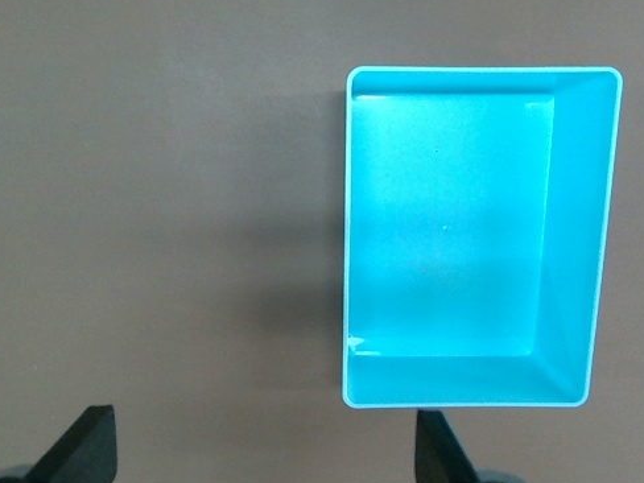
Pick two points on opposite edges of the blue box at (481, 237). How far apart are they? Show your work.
Actual size ≈ 25.2 cm
Opposite edges: (346, 236), (604, 238)
Size in pixels = √((604 - 346)² + (238 - 236)²) = 258 px
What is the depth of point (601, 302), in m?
0.579
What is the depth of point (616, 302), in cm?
57.8
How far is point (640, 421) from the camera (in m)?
0.601
